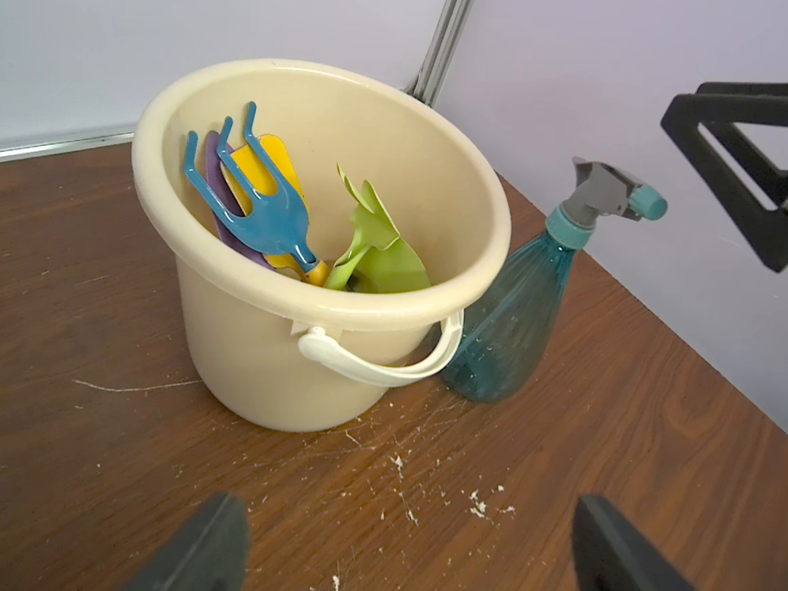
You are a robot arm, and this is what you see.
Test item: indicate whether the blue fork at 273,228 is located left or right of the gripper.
Left
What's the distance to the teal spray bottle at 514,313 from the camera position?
346 mm
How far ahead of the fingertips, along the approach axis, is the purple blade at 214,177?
201 mm
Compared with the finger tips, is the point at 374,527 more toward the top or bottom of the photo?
Bottom
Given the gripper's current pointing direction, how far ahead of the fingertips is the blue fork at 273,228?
212 mm
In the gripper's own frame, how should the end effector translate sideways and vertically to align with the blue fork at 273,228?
Left 85 mm, down 45 mm
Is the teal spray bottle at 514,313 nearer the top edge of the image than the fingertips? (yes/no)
Yes
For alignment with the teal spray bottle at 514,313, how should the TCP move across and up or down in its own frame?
Right 84 mm, down 116 mm
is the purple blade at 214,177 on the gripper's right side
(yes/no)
No
